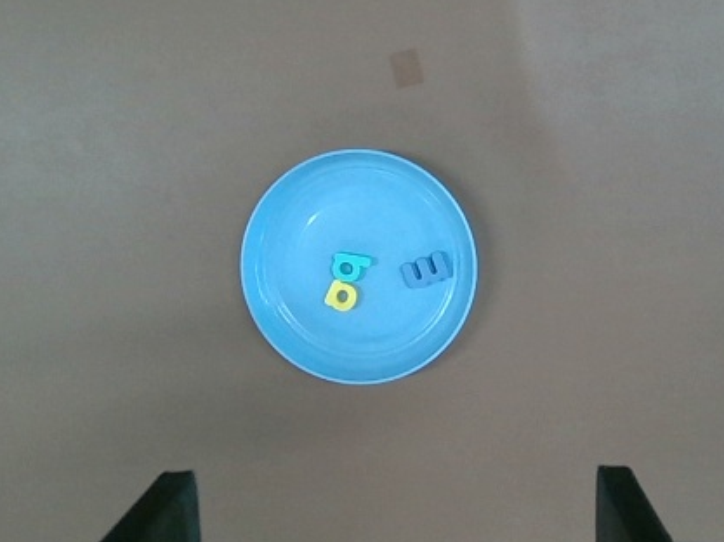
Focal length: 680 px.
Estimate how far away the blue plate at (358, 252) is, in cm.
57.0
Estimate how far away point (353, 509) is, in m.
0.605
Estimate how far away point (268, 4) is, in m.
0.565
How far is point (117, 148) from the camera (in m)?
0.582
